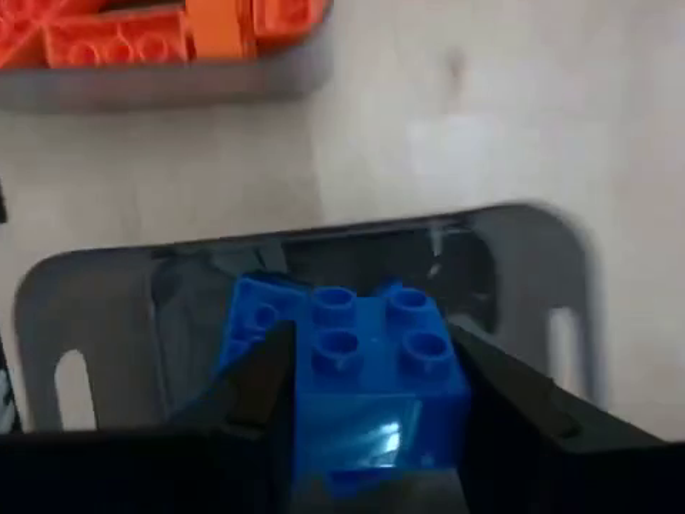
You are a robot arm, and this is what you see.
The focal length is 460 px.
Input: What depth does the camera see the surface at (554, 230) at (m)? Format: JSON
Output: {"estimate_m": 0.225}
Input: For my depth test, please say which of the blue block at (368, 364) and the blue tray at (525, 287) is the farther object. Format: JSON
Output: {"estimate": "blue tray"}
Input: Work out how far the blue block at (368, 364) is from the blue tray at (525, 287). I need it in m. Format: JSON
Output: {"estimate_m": 0.169}
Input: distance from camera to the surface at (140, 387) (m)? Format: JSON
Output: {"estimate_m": 0.228}
